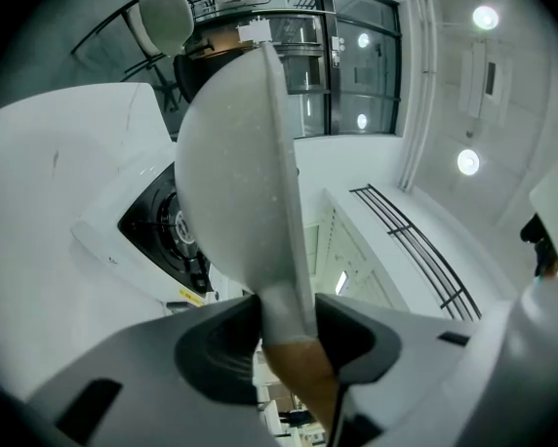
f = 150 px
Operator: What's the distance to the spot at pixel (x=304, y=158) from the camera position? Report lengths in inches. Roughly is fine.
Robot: 108 in
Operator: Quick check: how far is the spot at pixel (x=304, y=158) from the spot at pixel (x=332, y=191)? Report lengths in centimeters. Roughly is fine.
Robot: 95 cm
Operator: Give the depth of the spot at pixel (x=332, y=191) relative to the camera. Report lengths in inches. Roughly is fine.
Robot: 121 in
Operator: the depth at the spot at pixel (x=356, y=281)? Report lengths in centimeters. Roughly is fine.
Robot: 254 cm
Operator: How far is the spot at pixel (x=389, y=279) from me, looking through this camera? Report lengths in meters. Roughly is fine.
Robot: 1.58 m
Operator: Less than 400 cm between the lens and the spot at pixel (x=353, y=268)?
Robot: yes
